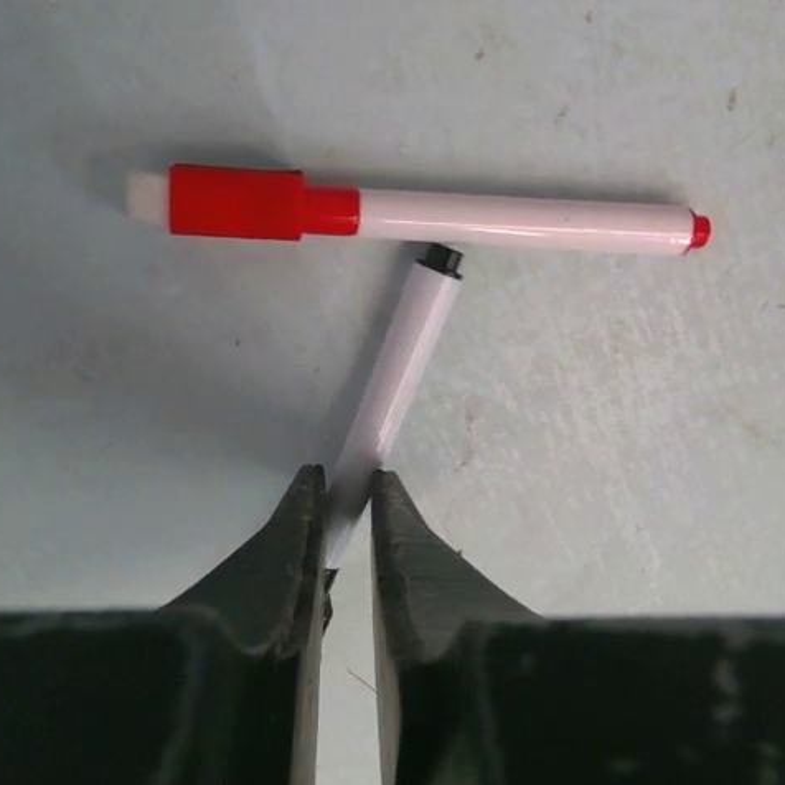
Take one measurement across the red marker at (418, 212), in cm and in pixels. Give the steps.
Physical size ≈ 11.1 cm
Opposite edges: (128, 196), (709, 229)
Size in the image = √((709 - 128)² + (229 - 196)²) = 582 px
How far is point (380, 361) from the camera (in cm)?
14.7
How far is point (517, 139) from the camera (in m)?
0.139
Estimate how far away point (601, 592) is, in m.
0.176
